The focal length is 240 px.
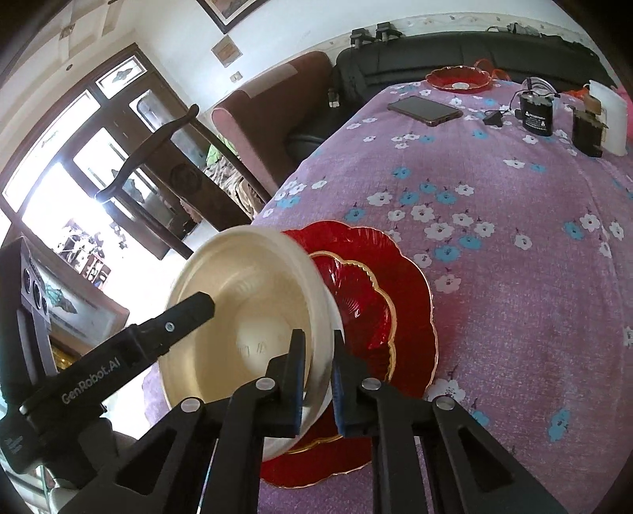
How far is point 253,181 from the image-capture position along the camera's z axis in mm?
834

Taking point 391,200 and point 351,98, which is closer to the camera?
point 391,200

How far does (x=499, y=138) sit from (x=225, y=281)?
15.23 inches

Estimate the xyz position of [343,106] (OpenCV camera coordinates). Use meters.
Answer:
(0.191, -1.015, 1.228)

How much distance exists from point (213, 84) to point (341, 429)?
304.8 centimetres

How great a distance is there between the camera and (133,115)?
1.798m

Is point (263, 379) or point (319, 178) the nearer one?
point (263, 379)

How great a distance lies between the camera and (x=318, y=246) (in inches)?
8.34

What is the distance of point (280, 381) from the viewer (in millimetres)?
83

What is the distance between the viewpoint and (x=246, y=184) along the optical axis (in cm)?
147.6

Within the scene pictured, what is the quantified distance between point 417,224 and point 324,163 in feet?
0.650

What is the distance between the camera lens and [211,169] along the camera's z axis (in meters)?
2.207

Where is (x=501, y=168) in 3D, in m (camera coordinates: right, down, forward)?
(0.223, -0.123, 0.201)

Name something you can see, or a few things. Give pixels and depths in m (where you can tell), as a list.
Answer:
- purple flowered cloth (514, 222): 0.166 m
- small red dish (459, 79)
- cream bowl (253, 316): 0.173 m
- phone (425, 110): 0.337 m
- stacked red scalloped plates (404, 301): 0.147 m
- white container (609, 119)

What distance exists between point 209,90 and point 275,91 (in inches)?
68.11

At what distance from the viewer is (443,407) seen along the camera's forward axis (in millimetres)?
62

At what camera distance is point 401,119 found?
1.169ft

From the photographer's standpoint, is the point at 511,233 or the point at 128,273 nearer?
the point at 511,233
